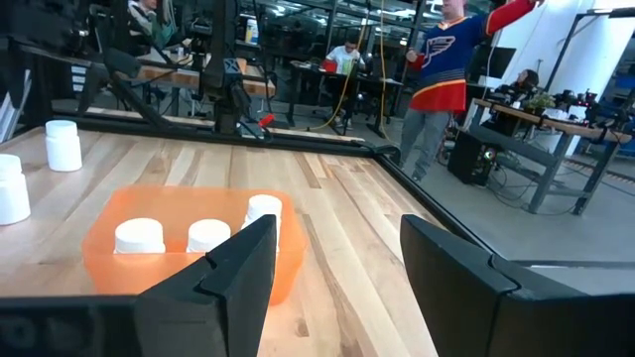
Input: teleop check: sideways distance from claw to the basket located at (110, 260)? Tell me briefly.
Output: Around 6.6 inches to the left.
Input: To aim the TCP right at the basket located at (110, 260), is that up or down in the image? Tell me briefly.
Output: Down in the wrist-cam view.
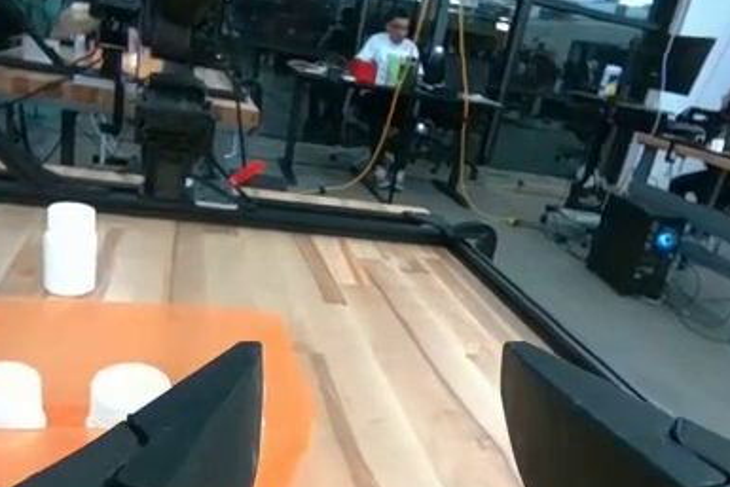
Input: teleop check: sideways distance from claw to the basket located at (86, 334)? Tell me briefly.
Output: Around 6.3 inches to the left.
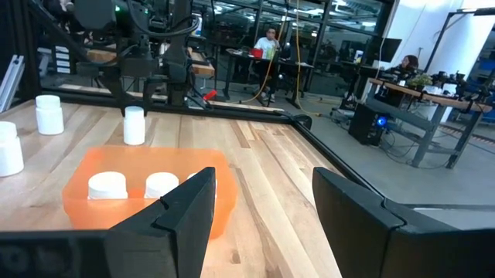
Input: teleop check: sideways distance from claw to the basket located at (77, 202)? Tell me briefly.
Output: Around 6.8 inches to the left.
